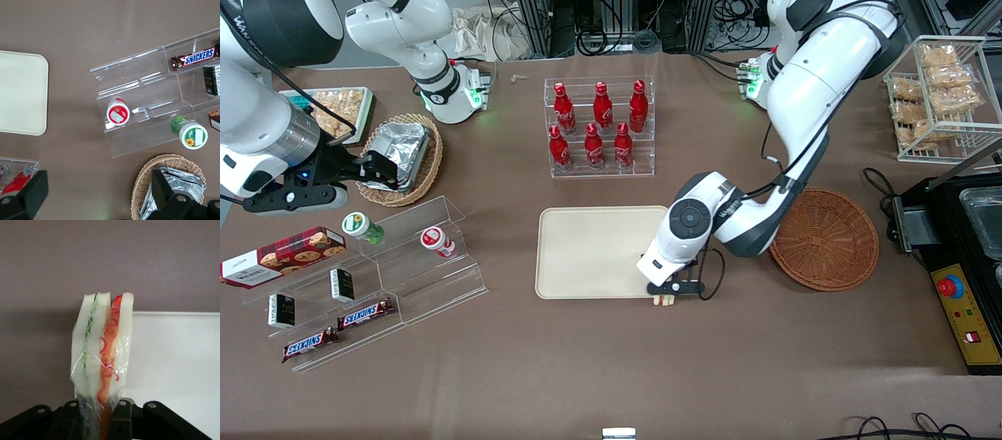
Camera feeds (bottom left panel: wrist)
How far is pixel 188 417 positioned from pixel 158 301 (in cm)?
17.9

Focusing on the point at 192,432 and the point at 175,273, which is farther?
the point at 175,273

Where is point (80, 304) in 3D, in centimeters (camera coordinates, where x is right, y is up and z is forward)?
(-3.8, 3.4, 23.4)

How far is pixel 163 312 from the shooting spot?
23.1cm

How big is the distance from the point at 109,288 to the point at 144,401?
6.57 inches

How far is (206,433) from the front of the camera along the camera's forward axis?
0.858ft

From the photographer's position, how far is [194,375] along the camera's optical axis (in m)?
0.246

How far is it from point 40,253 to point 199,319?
222mm

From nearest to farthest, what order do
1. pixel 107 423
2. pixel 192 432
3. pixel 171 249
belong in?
pixel 192 432
pixel 107 423
pixel 171 249

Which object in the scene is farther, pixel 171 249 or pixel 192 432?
pixel 171 249

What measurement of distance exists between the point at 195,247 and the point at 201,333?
0.368ft

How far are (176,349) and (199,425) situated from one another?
130mm

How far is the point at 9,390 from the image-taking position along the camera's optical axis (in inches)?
10.08

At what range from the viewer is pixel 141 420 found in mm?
106

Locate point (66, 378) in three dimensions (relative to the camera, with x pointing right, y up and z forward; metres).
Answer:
(-0.060, -0.068, 0.252)

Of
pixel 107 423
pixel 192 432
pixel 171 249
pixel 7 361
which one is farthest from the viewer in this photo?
pixel 7 361

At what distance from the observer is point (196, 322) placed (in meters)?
0.234

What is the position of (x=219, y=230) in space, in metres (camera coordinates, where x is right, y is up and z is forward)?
(0.137, 0.124, 0.215)

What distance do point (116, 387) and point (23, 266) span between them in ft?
0.624

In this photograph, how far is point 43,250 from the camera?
224mm

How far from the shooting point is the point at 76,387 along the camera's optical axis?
13.8 centimetres

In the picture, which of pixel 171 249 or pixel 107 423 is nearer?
pixel 107 423

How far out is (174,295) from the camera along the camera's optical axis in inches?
9.03
